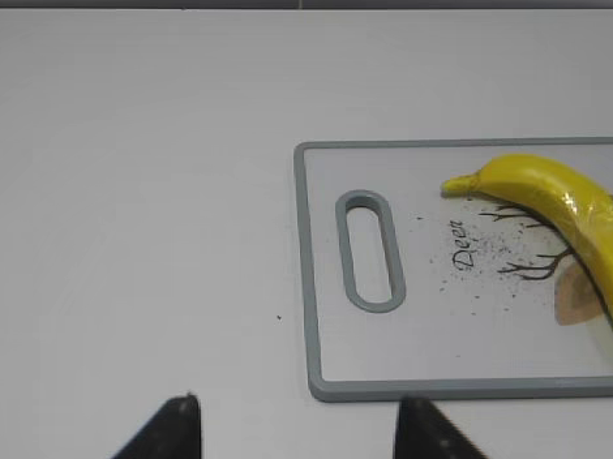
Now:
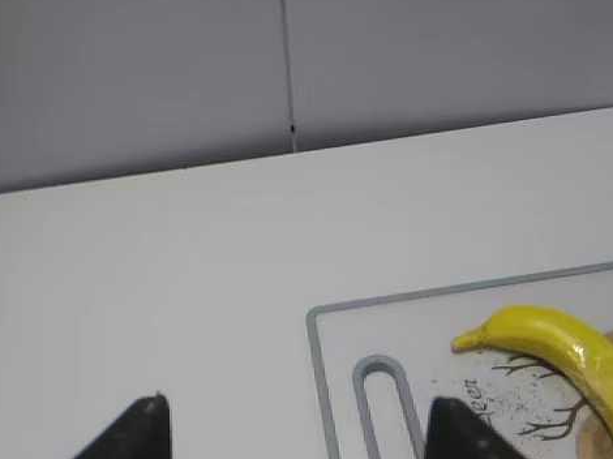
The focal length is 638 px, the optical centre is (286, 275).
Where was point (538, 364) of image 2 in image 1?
[526, 215]
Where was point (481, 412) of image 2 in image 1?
[463, 250]
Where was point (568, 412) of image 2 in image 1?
[551, 259]
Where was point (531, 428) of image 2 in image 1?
[512, 268]
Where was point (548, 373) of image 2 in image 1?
[536, 224]
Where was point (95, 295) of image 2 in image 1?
[74, 108]
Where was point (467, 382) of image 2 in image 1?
[453, 223]
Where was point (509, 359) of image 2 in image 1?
[498, 208]
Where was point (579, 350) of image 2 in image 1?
[572, 200]
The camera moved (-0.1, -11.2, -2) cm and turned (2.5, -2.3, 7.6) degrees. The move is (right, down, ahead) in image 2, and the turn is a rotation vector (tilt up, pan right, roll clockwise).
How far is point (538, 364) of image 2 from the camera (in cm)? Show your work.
In image 1: (526, 215)
Lens distortion: small
Corrected for the turn = (526, 215) rotated by (-2.5, 2.3, -7.6) degrees = (546, 209)
Disparity in y = 209 - 364 = -155 px
Pixels from centre = 209 - 275 = -66 px
Depth = (focal length × move down - pixels from centre × move ahead) / disparity = (638 × (-11.2) - (-66) × (-2)) / (-155) = (-7145.6 - 132) / (-155) = -7277.6 / (-155) = 47.0 cm
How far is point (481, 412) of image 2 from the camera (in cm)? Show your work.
In image 1: (463, 250)
Lens distortion: small
Corrected for the turn = (463, 250) rotated by (-2.5, 2.3, -7.6) degrees = (487, 253)
Disparity in y = 253 - 412 = -159 px
Pixels from centre = 253 - 275 = -22 px
Depth = (focal length × move down - pixels from centre × move ahead) / disparity = (638 × (-11.2) - (-22) × (-2)) / (-159) = (-7145.6 - 44) / (-159) = -7189.6 / (-159) = 45.2 cm
